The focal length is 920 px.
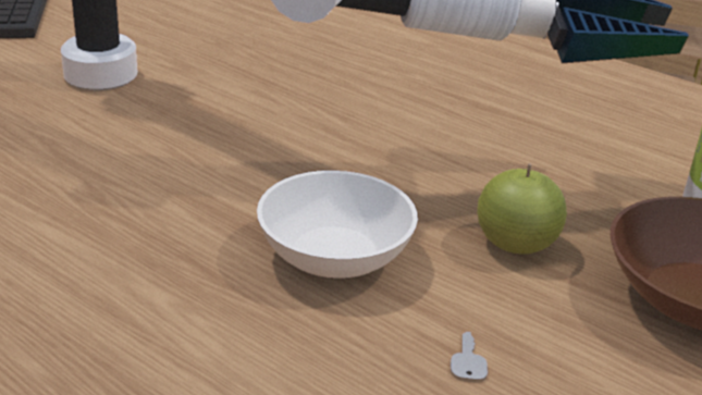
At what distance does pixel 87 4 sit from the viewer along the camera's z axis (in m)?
0.836

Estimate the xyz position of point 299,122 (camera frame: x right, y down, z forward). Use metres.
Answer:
(-0.047, -0.069, 0.838)

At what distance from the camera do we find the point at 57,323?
1.916 ft

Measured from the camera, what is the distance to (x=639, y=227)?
0.670m

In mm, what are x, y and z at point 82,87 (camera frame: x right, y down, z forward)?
(-257, -105, 866)

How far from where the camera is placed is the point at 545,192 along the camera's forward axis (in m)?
0.650

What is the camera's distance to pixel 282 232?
66.5 centimetres

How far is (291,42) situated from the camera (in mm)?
995

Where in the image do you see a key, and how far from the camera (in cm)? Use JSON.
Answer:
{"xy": [468, 362], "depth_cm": 57.2}

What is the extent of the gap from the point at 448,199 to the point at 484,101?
191 millimetres

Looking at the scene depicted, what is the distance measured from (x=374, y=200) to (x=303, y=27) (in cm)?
40.5

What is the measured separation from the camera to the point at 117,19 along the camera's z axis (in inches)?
34.05

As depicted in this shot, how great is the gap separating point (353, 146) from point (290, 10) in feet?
0.593

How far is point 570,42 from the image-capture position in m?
0.652
